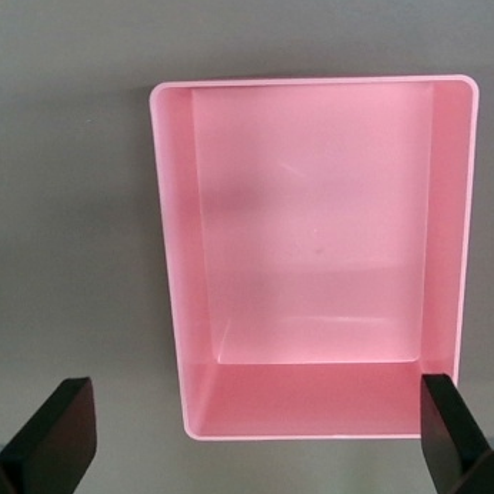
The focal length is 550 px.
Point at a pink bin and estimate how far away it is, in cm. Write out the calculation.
Location: (314, 194)
Opposite edges: (313, 79), (320, 437)
Size in the image = √((320 − 313)² + (437 − 79)²) = 358 px
Actual size ≈ 32.4 cm
Distance = focal length × actual size ÷ size in the image = 550 × 32.4 ÷ 358 = 49.8 cm
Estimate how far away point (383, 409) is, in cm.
52.6
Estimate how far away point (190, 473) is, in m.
0.636
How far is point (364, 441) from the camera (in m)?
0.616
